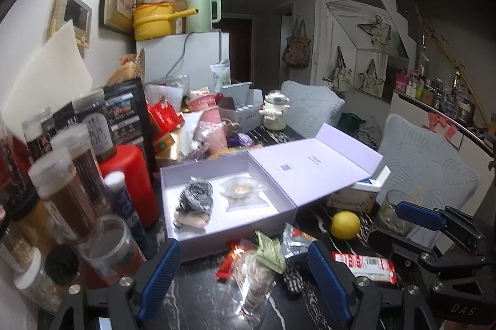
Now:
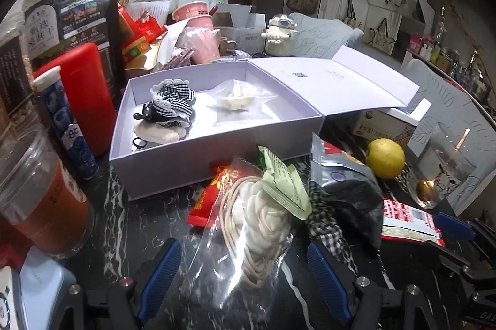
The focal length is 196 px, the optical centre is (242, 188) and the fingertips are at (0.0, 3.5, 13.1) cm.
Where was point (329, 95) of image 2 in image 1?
[307, 183]
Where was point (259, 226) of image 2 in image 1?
[255, 277]
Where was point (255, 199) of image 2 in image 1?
[253, 263]
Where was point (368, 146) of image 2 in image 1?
[332, 219]
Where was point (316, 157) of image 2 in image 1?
[285, 240]
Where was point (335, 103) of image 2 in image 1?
[310, 190]
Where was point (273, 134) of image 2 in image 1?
[264, 222]
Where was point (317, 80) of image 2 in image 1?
[299, 169]
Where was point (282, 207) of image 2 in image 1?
[268, 267]
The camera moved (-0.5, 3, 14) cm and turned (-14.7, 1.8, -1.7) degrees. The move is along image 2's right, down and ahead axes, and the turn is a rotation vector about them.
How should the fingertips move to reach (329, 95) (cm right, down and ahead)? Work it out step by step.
Match in image 1: (307, 183)
Lens distortion: too large to triangulate
Depth ≈ 22.5 cm
Right of the camera ≈ 11.8 cm
Down from the camera ≈ -12.6 cm
Offset = (right, down, depth) - fingertips = (11.8, -12.6, 22.5) - (0.0, 3.5, 13.1) = (11.8, -16.1, 9.4) cm
Between the fingers? no
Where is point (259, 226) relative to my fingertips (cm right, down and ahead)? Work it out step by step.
Match in image 1: (255, 277)
Lens distortion: too large to triangulate
Depth ≈ 14.2 cm
Right of the camera = (x - centre x) * depth / focal length = (259 - 242) * 14.2 / 196 = 1.2 cm
Down from the camera = (y - centre y) * depth / focal length = (226 - 188) * 14.2 / 196 = 2.8 cm
Offset = (right, down, depth) - fingertips = (1.2, 2.8, 14.2) - (0.0, 3.5, 13.1) = (1.2, -0.7, 1.1) cm
Between the fingers? maybe
